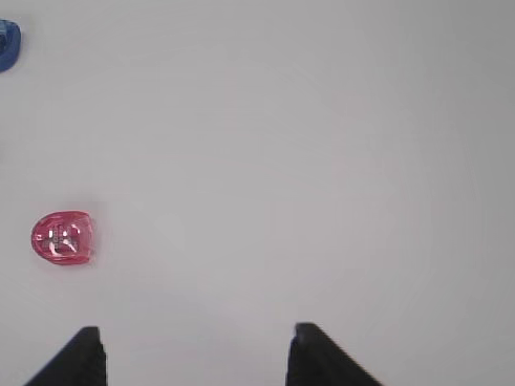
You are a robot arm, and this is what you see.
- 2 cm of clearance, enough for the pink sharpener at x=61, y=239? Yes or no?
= No.
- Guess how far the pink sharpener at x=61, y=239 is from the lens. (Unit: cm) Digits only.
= 36.0
